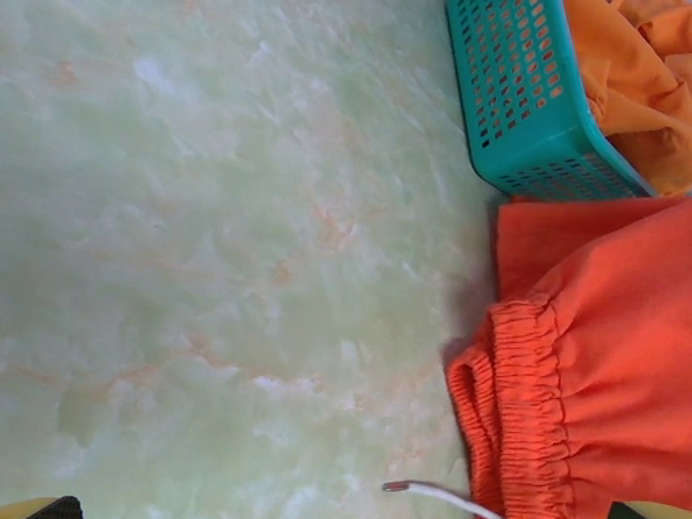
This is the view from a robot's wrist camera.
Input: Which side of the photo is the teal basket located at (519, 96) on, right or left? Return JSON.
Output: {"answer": "right"}
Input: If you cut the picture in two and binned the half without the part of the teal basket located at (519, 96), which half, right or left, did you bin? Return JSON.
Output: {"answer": "left"}
